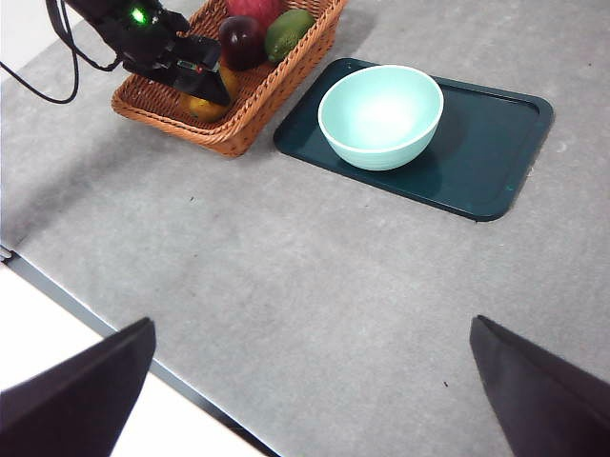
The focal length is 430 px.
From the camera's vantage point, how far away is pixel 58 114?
62.2 cm

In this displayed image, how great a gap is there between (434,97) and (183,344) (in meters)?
0.33

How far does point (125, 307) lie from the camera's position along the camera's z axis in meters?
0.42

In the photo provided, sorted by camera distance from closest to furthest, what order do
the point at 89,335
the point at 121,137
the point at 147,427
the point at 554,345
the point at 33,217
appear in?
the point at 554,345 → the point at 147,427 → the point at 89,335 → the point at 33,217 → the point at 121,137

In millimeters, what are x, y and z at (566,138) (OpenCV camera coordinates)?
(248, -87, 422)

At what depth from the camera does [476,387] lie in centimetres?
32.0

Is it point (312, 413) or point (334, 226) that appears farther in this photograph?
point (334, 226)

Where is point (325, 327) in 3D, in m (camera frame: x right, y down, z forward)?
(0.011, 0.087, 0.368)

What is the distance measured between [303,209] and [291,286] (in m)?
0.09

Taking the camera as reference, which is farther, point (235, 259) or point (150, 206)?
point (150, 206)

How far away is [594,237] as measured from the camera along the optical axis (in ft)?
1.19

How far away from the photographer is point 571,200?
386 millimetres

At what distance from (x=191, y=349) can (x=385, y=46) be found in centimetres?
43.3

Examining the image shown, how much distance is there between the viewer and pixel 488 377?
111 millimetres

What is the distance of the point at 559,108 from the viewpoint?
1.456ft

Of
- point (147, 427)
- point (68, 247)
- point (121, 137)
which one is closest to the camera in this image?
point (147, 427)

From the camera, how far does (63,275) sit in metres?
0.46

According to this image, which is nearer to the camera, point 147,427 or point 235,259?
point 147,427

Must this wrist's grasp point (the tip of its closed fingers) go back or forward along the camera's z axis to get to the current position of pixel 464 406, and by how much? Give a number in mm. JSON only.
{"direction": "forward", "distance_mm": 192}

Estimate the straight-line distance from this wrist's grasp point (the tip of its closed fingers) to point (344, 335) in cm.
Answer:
24.7

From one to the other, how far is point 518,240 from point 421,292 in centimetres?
9.7

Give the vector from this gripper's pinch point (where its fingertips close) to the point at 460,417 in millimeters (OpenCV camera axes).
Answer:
(106, 108, 189)

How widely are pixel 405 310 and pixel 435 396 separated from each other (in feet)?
0.23

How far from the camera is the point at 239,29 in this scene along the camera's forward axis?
1.728ft

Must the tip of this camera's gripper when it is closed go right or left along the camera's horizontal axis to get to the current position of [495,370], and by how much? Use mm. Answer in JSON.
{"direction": "right", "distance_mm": 44}

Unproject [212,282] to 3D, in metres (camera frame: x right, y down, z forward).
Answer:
(-0.097, 0.053, 0.416)

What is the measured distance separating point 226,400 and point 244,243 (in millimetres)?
149
